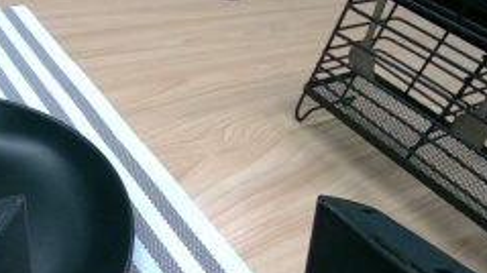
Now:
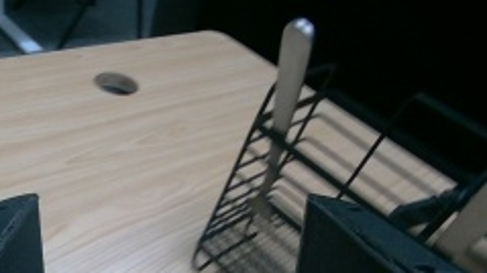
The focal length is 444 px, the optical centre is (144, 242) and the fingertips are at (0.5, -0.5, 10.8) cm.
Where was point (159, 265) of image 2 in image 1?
[266, 114]
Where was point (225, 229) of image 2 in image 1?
[329, 81]
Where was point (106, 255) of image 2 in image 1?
[221, 102]
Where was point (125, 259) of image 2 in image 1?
[237, 107]
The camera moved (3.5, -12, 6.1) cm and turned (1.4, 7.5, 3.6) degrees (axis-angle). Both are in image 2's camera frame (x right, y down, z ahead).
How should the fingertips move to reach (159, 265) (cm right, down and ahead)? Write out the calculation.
Same point in image 1: (266, 114)
Lens distortion: small
Without the rotation = (266, 114) rotated by (-1.4, -7.5, -3.6) degrees = (197, 123)
Shift in y = 123 - 265 = -142 px
Pixels from centre = 123 - 242 = -119 px
Depth = (focal length × move down - pixels from centre × move ahead) / shift = (444 × (-12) - (-119) × 6.1) / (-142) = (-5328 - (-725.9)) / (-142) = -4602.1 / (-142) = 32.4 cm
Right of the camera = (x - centre x) × depth / focal length = (159 - 144) × 32.4 / 444 = 1.1 cm
Down from the camera = (y - centre y) × depth / focal length = (265 - 242) × 32.4 / 444 = 1.7 cm
From the fingertips = (right, down, depth) - fingertips = (1.1, 1.7, 32.4) - (0.5, -0.5, 10.8) = (0.6, 2.2, 21.6) cm
Would closing now pinch that exact spot? no
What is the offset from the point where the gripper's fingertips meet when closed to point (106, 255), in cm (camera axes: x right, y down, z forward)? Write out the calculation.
Same point in image 1: (221, 102)
Lens distortion: small
Without the rotation = (221, 102) rotated by (-1.4, -7.5, -3.6) degrees = (153, 113)
Shift in y = 113 - 255 = -142 px
Pixels from centre = 113 - 242 = -129 px
Depth = (focal length × move down - pixels from centre × move ahead) / shift = (444 × (-12) - (-129) × 6.1) / (-142) = (-5328 - (-786.9)) / (-142) = -4541.1 / (-142) = 32.0 cm
Right of the camera = (x - centre x) × depth / focal length = (106 - 144) × 32.0 / 444 = -2.7 cm
Down from the camera = (y - centre y) × depth / focal length = (255 - 242) × 32.0 / 444 = 0.9 cm
From the fingertips = (right, down, depth) - fingertips = (-2.7, 0.9, 32.0) - (0.5, -0.5, 10.8) = (-3.2, 1.4, 21.2) cm
Would closing now pinch that exact spot? no
